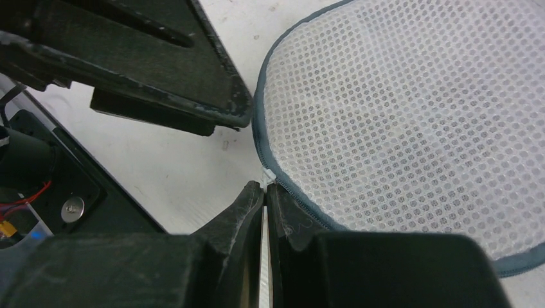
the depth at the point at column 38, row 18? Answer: 8.2 centimetres.
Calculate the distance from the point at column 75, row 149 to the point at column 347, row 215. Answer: 35.1 centimetres.
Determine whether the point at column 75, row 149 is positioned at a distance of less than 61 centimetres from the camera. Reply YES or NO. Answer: YES.
